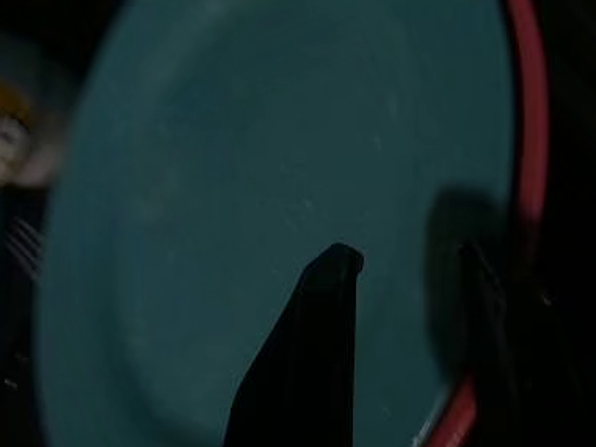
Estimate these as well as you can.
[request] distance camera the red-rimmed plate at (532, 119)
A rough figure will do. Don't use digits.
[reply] eleven centimetres
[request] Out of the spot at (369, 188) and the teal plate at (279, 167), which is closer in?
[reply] the spot at (369, 188)
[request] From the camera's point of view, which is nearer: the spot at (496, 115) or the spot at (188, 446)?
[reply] the spot at (496, 115)
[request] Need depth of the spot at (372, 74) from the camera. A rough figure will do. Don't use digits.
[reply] seventeen centimetres
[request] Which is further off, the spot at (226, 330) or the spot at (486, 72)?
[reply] the spot at (226, 330)
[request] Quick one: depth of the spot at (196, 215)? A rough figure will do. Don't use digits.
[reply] twenty-three centimetres
